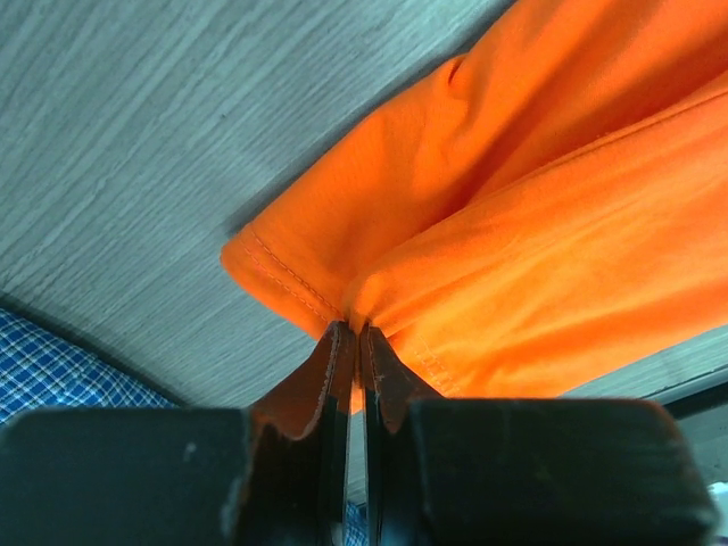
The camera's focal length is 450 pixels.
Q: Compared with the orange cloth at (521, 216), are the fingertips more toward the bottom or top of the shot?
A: bottom
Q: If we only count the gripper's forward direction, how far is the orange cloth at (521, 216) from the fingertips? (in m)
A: 0.027
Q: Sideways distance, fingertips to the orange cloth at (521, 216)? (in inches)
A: 2.2 right
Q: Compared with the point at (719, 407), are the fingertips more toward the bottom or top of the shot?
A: top
